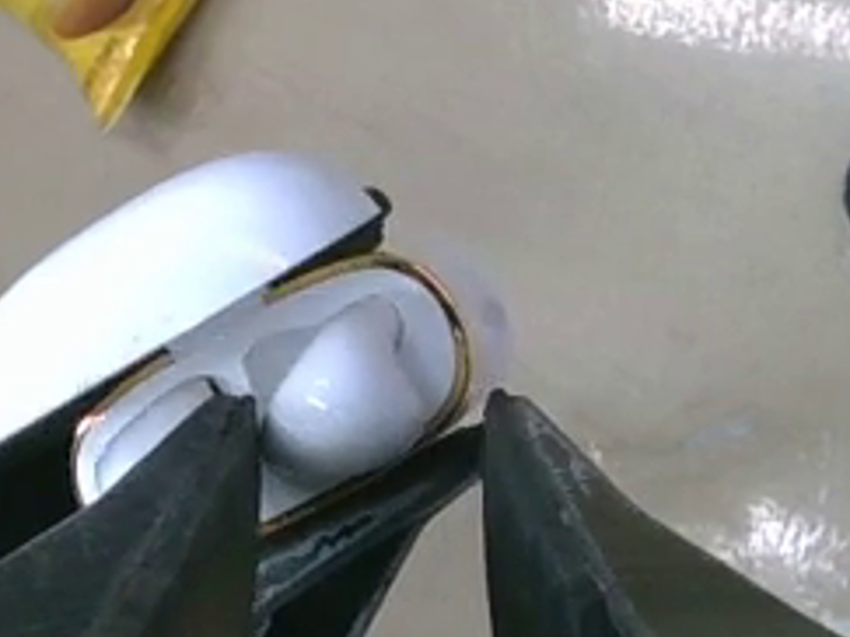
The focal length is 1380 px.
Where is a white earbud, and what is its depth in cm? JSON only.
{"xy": [348, 411], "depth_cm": 14.7}
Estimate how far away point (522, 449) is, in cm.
12.3
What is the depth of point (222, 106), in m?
0.549
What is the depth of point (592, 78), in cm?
46.0
